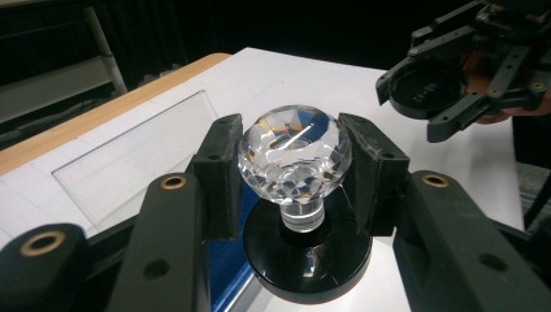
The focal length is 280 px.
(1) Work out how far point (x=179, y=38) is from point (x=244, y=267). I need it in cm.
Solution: About 137 cm
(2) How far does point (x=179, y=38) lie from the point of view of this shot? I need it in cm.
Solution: About 134 cm
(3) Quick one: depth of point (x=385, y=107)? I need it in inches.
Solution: About 16 in
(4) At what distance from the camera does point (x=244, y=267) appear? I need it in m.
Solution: About 0.20 m
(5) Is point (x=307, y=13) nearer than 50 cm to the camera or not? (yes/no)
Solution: No
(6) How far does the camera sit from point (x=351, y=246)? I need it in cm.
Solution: About 10 cm
